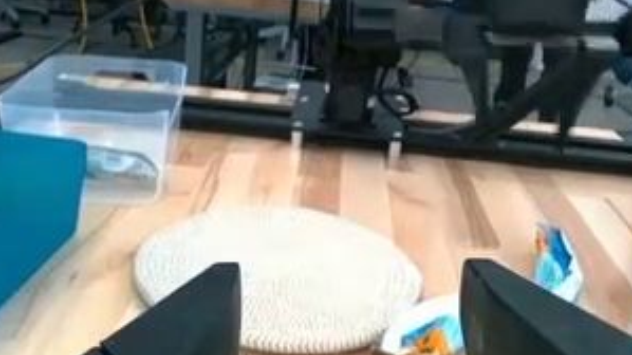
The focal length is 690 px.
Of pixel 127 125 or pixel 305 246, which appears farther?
pixel 127 125

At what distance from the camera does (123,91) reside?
2.314 ft

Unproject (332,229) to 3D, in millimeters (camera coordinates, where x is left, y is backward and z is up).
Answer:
(-13, -546, -41)

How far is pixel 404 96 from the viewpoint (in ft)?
2.573

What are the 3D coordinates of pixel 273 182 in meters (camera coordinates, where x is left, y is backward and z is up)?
(0.040, -0.645, -0.005)

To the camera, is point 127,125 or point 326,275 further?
point 127,125

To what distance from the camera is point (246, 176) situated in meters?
0.656

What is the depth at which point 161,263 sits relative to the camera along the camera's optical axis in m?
0.469

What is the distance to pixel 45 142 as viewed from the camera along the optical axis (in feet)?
1.645

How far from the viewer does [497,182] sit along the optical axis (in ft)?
2.307

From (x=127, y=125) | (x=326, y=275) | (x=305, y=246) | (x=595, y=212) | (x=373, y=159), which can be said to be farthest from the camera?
(x=373, y=159)

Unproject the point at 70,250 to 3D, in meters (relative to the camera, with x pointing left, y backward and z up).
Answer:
(0.177, -0.486, -0.052)

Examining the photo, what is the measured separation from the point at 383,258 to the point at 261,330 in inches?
5.25

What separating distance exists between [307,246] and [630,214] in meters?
0.337

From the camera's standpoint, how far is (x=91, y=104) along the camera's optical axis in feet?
2.297

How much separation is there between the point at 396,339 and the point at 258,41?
8.629 feet

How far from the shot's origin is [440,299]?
45.0cm

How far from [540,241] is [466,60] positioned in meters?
0.193

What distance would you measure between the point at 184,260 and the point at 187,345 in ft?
1.346

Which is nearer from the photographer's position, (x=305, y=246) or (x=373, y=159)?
(x=305, y=246)

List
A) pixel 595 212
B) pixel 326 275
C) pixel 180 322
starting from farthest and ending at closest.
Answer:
pixel 595 212 → pixel 326 275 → pixel 180 322

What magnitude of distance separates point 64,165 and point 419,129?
405 mm

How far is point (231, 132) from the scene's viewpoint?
773 millimetres
